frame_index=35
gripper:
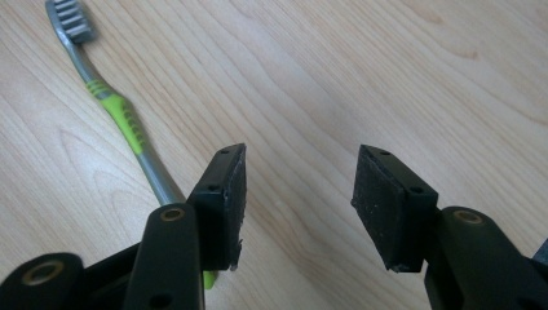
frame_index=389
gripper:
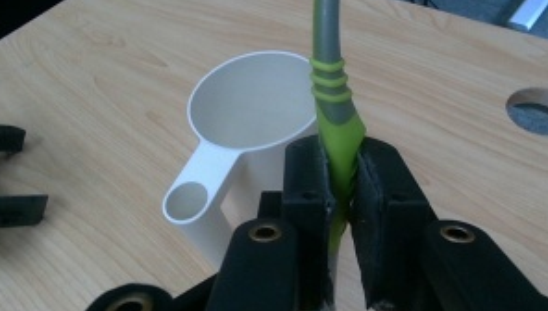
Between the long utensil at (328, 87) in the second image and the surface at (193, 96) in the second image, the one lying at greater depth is the surface at (193, 96) in the second image.
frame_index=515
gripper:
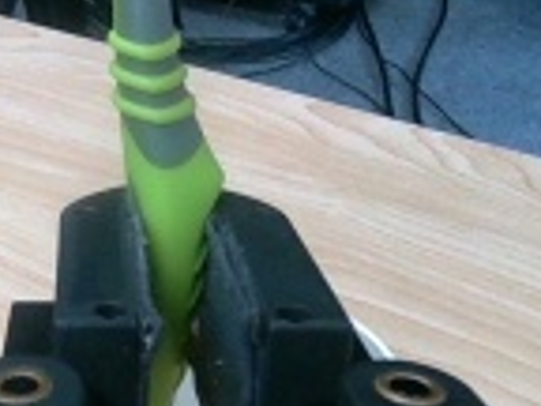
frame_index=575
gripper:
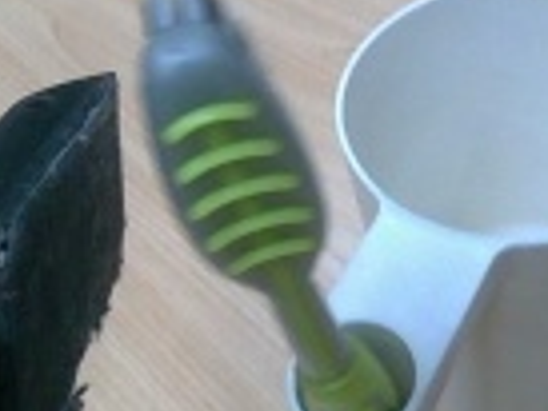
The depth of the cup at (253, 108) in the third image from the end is 260 mm.
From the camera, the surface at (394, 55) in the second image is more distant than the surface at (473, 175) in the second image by 89 mm.
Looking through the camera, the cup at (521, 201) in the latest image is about 229 mm away.
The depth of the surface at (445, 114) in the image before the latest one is 1458 mm.
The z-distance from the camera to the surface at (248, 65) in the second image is 242 mm.
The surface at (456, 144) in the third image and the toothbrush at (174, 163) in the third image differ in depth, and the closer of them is the toothbrush at (174, 163) in the third image.
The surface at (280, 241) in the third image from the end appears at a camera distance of 70 mm.
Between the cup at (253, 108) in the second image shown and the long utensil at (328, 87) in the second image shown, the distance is 170 mm.
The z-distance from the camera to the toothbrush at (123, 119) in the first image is 150 mm.
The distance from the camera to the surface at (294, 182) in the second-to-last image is 408 mm.
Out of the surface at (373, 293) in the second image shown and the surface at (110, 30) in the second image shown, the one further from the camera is the surface at (110, 30) in the second image shown.
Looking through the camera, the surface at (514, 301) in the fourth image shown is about 162 mm away.
